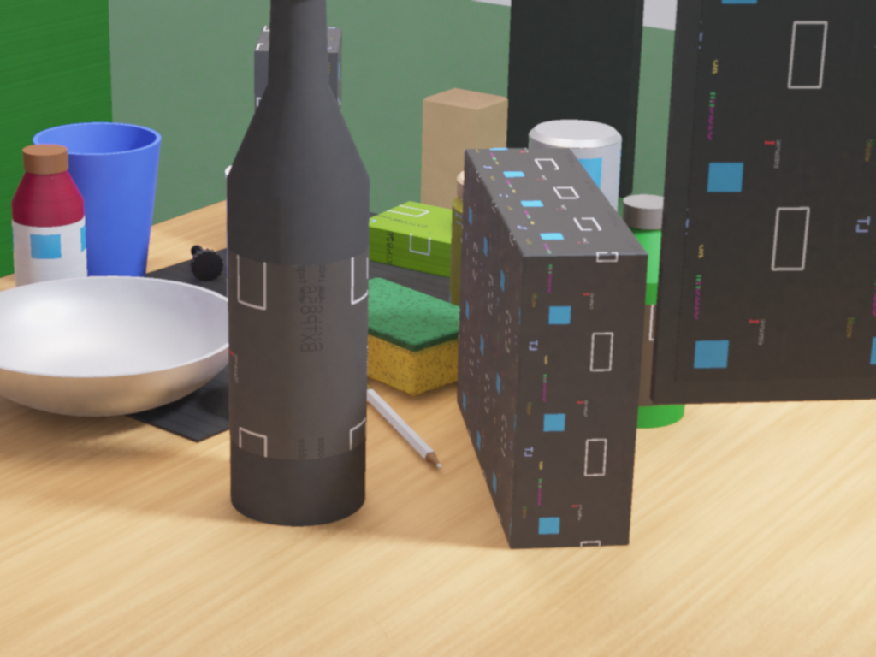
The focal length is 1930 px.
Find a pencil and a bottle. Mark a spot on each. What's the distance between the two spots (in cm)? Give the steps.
Pencil: at (402, 428), depth ≈ 116.8 cm
Bottle: at (47, 219), depth ≈ 130.6 cm
Gap in the image plane ≈ 27.7 cm
Depth gap = 130.6 - 116.8 = 13.8 cm
Distance = sqrt(gap in the image plane^2 + depth gap^2) = sqrt(27.7^2 + 13.8^2) = 30.9 cm
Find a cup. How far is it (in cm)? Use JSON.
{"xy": [112, 191], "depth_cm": 136.5}
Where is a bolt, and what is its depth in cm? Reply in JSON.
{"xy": [205, 263], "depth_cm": 142.1}
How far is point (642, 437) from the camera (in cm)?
118.1
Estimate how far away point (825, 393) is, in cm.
88.1
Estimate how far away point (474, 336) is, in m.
1.145
